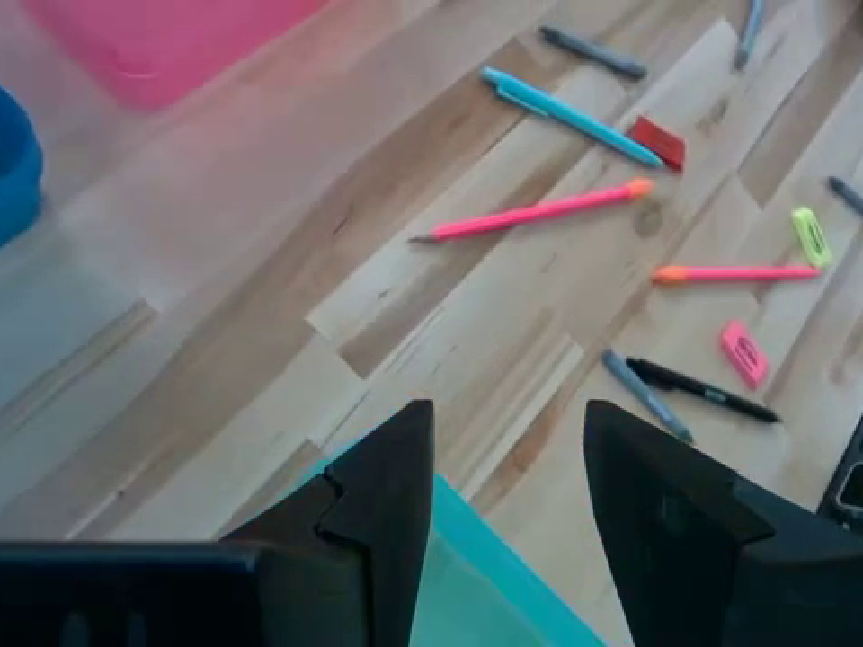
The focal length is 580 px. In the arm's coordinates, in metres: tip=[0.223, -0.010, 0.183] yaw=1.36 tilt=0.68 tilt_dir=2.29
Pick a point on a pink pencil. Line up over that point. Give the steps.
Pink pencil: at (547, 209)
Spot straight below the gripper: (312, 434)
Offset right in the picture ≈ 0.137 m
Offset up in the picture ≈ 0.138 m
Picture right, in the arm's axes = (cos(yaw), sin(yaw)) = (cos(1.36), sin(1.36)) = (0.209, 0.978)
Picture up, in the arm's axes = (-sin(yaw), cos(yaw)) = (-0.978, 0.209)
Move = offset right × picture right + offset up × picture up = 0.137 × (0.209, 0.978) + 0.138 × (-0.978, 0.209) = (-0.106, 0.163) m
New position = tip + move = (0.223, -0.010) + (-0.106, 0.163) = (0.117, 0.153) m
Length of the move = √((-0.106)² + 0.163²) = 0.194 m
Lined up to begin with (within 0.02 m)? 0.194 ≥ 0.02, so no
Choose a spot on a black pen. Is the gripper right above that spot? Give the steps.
Black pen: at (664, 378)
Spot straight below the gripper: (312, 434)
Offset right in the picture ≈ 0.227 m
Offset up in the picture ≈ 0.035 m
Picture right, in the arm's axes = (cos(yaw), sin(yaw)) = (cos(1.36), sin(1.36)) = (0.209, 0.978)
Picture up, in the arm's axes = (-sin(yaw), cos(yaw)) = (-0.978, 0.209)
Move = offset right × picture right + offset up × picture up = 0.227 × (0.209, 0.978) + 0.035 × (-0.978, 0.209) = (0.013, 0.229) m
New position = tip + move = (0.223, -0.010) + (0.013, 0.229) = (0.236, 0.219) m
Length of the move = √(0.013² + 0.229²) = 0.229 m
Lined up (within 0.02 m)? 0.229 ≥ 0.02, so no
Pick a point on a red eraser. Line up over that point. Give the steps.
Red eraser: at (660, 141)
Spot straight below the gripper: (312, 434)
Offset right in the picture ≈ 0.236 m
Offset up in the picture ≈ 0.206 m
Picture right, in the arm's axes = (cos(yaw), sin(yaw)) = (cos(1.36), sin(1.36)) = (0.209, 0.978)
Picture up, in the arm's axes = (-sin(yaw), cos(yaw)) = (-0.978, 0.209)
Move = offset right × picture right + offset up × picture up = 0.236 × (0.209, 0.978) + 0.206 × (-0.978, 0.209) = (-0.152, 0.274) m
New position = tip + move = (0.223, -0.010) + (-0.152, 0.274) = (0.071, 0.264) m
Length of the move = √((-0.152)² + 0.274²) = 0.313 m
Lined up to begin with (within 0.02 m)? 0.313 ≥ 0.02, so no
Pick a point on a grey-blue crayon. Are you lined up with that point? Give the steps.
Grey-blue crayon: at (615, 365)
Spot straight below the gripper: (312, 434)
Offset right in the picture ≈ 0.187 m
Offset up in the picture ≈ 0.042 m
Picture right, in the arm's axes = (cos(yaw), sin(yaw)) = (cos(1.36), sin(1.36)) = (0.209, 0.978)
Picture up, in the arm's axes = (-sin(yaw), cos(yaw)) = (-0.978, 0.209)
Move = offset right × picture right + offset up × picture up = 0.187 × (0.209, 0.978) + 0.042 × (-0.978, 0.209) = (-0.002, 0.192) m
New position = tip + move = (0.223, -0.010) + (-0.002, 0.192) = (0.221, 0.182) m
Length of the move = √((-0.002)² + 0.192²) = 0.192 m
Lined up (within 0.02 m)? 0.192 ≥ 0.02, so no
